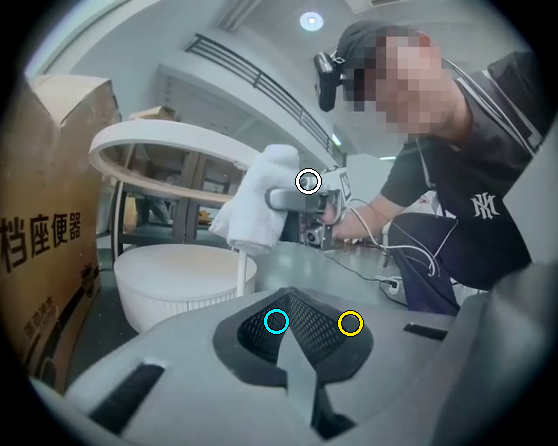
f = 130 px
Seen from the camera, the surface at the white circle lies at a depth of 26.1 centimeters.
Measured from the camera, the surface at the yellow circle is 5.9 centimeters away.
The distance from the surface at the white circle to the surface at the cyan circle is 24.3 centimeters.
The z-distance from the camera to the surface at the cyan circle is 8.8 centimeters.
